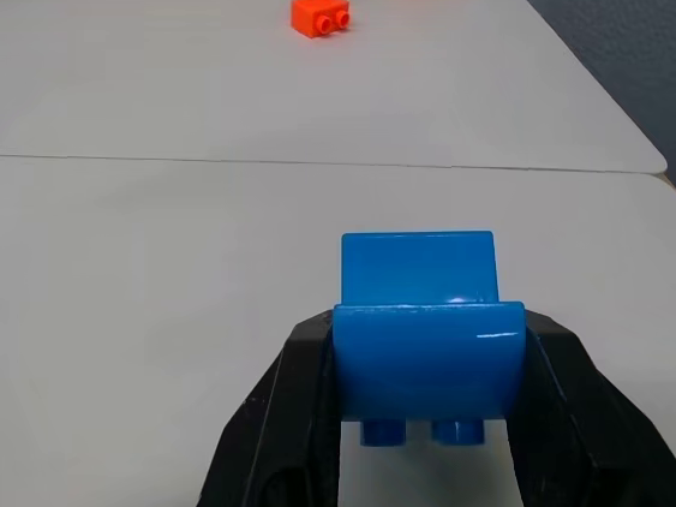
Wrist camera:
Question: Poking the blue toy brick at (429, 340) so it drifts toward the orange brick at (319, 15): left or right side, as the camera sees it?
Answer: right

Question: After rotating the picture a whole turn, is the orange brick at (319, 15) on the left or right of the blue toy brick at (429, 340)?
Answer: left

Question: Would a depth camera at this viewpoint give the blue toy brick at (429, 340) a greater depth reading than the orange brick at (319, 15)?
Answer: no

